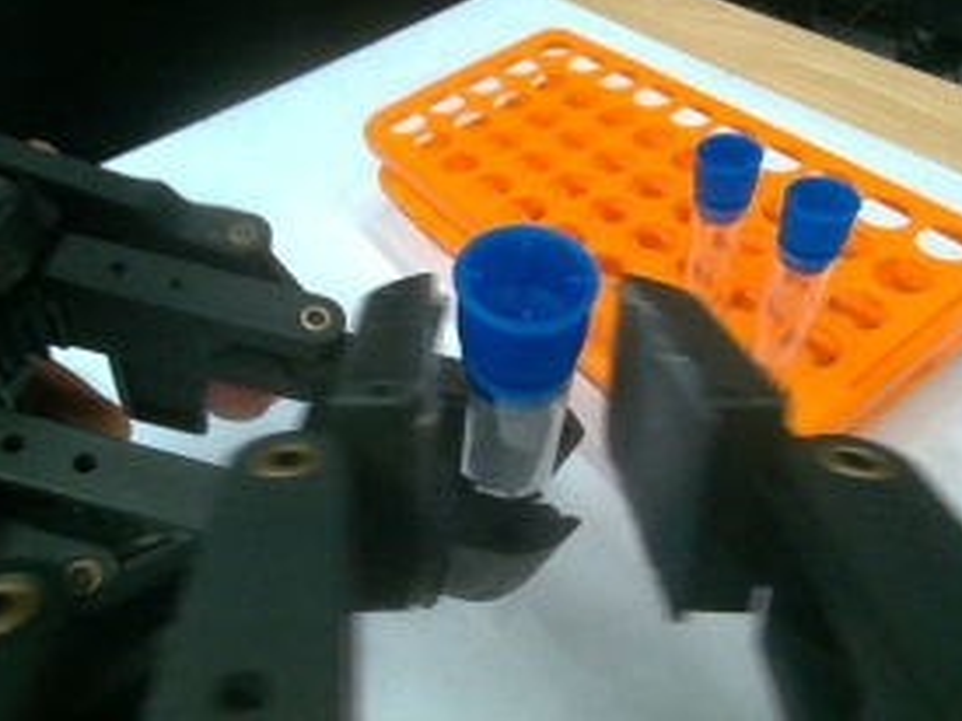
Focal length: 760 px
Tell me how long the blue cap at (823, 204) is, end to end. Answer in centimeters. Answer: 2.2 cm, roughly.
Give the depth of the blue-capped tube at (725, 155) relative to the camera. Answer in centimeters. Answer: I'd say 18.6 cm.
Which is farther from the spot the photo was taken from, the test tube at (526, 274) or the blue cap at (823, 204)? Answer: The blue cap is more distant.
